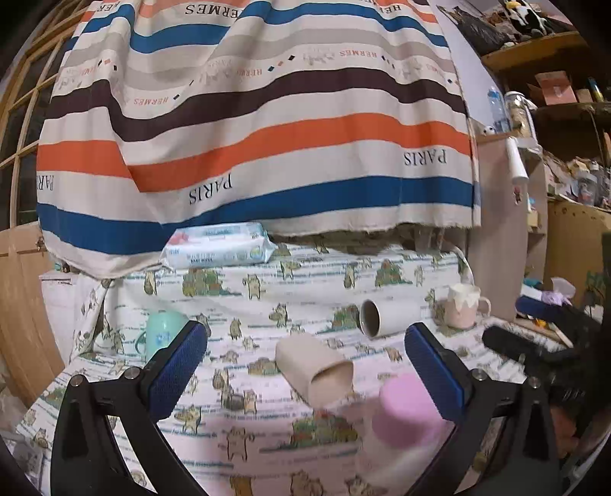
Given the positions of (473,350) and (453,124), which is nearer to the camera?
(473,350)

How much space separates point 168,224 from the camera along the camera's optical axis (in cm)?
44.4

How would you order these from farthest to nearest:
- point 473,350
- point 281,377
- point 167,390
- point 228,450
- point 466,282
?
point 466,282 → point 473,350 → point 281,377 → point 228,450 → point 167,390

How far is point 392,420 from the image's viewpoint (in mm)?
127

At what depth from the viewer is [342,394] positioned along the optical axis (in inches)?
10.97

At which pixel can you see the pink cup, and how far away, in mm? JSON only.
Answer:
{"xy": [406, 413], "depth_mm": 126}

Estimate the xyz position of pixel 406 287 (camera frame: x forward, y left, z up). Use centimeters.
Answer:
(52.5, -24.7, -7.9)

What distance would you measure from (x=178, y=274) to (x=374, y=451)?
0.40m

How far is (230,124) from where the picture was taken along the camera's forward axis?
43.1 centimetres

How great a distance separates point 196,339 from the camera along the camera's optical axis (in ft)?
0.32

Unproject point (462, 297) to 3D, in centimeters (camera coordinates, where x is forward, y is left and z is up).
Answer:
(42.3, -34.5, -9.3)

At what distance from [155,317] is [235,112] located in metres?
0.44

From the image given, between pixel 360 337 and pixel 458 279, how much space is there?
0.37 metres

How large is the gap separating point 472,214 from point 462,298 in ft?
0.82

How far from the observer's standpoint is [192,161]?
16.02 inches

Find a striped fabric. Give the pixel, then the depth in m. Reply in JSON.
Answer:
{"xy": [267, 145], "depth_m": 0.441}

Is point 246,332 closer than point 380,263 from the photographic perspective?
Yes

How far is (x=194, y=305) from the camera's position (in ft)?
1.29

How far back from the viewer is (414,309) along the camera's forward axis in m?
0.43

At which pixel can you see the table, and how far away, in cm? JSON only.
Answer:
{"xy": [267, 431], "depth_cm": 21.3}
